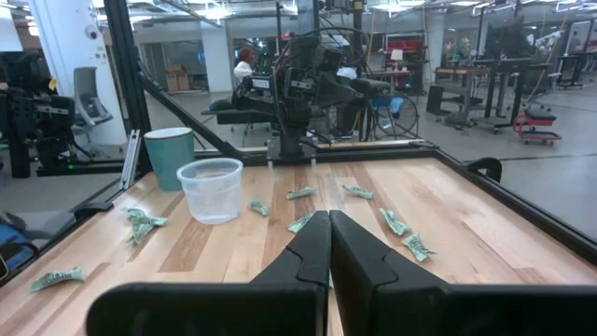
Input: To point my fingers straight at the pale green sachet at [52, 278], up or down in my image? Answer in a sentence.
Output: Aiming the end effector at the pale green sachet at [52, 278] requires, in the camera image, a move down.
Input: how much to nudge the hand left or right for the pale green sachet at [52, 278]
Give it in mm. Answer in a sentence.
Output: The TCP must translate sideways to align with the pale green sachet at [52, 278], by 313 mm left.
Input: Forward gap along the tool axis between gripper tips and the pale green sachet at [52, 278], in mm? Answer in a sentence.
Output: Measured along the approach axis, the fingertips are short of the pale green sachet at [52, 278] by 200 mm.
